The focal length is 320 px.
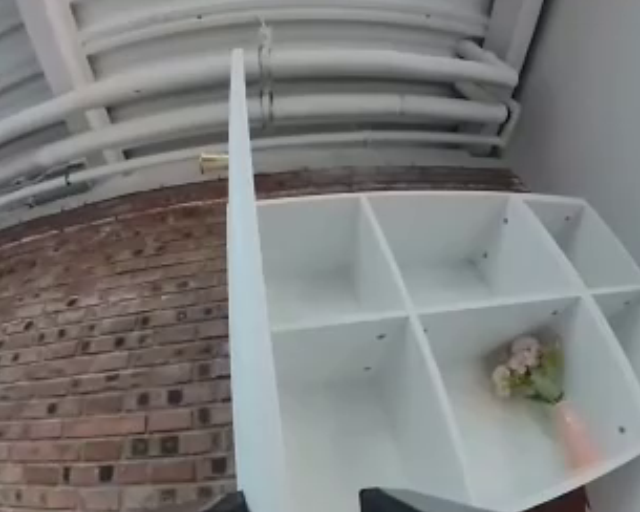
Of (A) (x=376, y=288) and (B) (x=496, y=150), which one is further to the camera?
(B) (x=496, y=150)

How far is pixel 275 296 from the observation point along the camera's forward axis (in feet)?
2.61

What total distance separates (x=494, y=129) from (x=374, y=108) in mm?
606

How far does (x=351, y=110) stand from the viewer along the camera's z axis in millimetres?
1201

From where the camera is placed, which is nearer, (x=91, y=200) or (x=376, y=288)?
(x=376, y=288)

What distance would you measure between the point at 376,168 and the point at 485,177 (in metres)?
0.53

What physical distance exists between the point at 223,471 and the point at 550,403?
2.360 ft

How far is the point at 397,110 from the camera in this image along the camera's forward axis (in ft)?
4.01

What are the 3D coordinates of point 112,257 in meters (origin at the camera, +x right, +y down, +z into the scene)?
(-0.732, -0.026, 1.013)

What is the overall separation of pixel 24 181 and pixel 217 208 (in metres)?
0.91

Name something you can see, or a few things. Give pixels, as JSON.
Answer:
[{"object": "door", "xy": [250, 414]}]

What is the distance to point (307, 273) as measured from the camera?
0.84 meters

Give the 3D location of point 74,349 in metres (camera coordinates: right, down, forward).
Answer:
(-0.720, 0.238, 0.749)

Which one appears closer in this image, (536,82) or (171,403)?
(171,403)

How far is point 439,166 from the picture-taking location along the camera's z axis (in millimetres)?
1489

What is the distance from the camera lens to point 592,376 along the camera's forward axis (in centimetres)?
50.8

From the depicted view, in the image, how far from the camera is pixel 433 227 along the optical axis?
80.8cm

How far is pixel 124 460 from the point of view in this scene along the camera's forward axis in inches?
21.58
